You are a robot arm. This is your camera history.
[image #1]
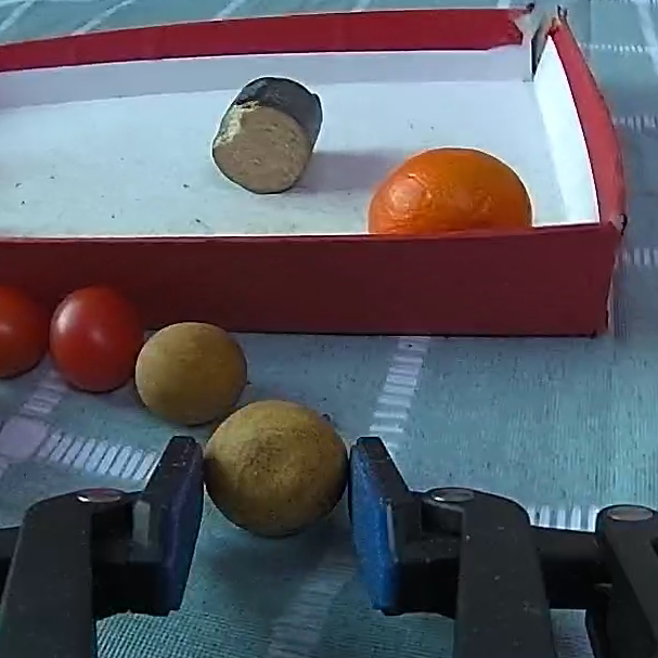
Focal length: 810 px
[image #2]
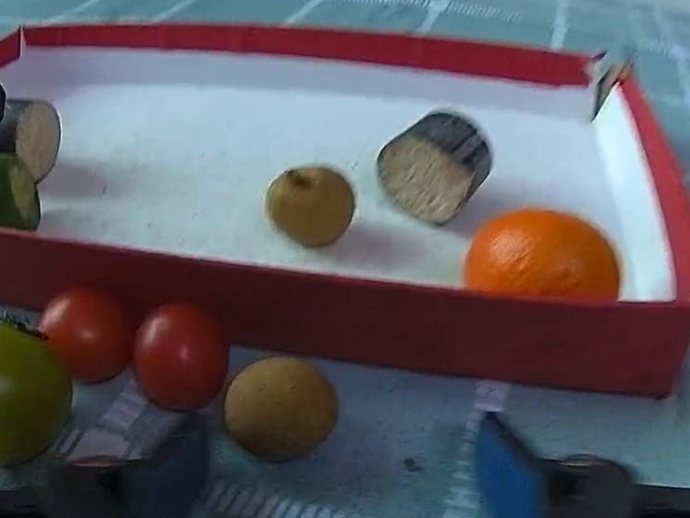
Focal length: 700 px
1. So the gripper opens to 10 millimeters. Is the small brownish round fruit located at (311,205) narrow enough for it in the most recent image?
no
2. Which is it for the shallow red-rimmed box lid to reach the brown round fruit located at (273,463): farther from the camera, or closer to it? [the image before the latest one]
closer
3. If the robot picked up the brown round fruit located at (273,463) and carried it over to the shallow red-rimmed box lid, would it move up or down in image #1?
up
